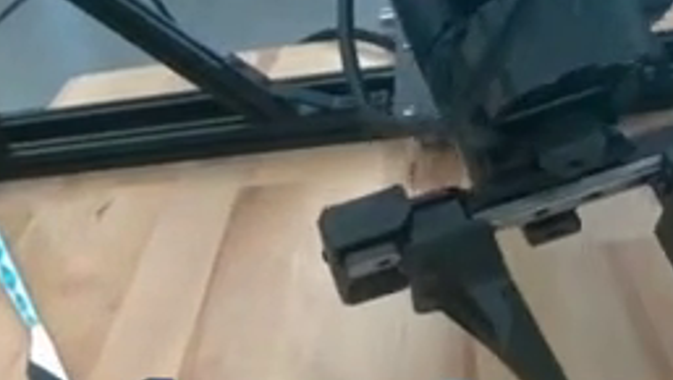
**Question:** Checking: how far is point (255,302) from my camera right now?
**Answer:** 43.2 cm.

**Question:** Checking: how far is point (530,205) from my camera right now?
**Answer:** 32.6 cm.

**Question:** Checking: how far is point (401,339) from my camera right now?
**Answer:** 39.3 cm.

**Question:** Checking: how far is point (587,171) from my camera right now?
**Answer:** 32.7 cm.

